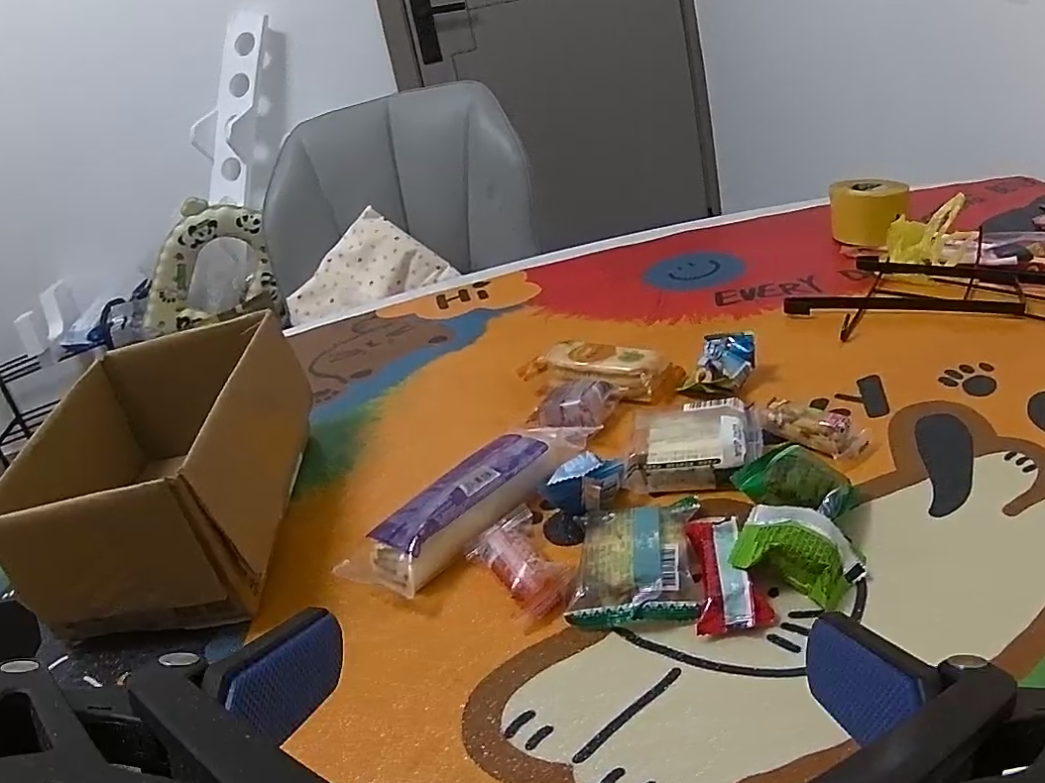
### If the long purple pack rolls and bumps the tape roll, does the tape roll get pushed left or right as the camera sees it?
right

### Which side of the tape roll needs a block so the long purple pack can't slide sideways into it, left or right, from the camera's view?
left

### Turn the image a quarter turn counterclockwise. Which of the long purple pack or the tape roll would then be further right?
the long purple pack

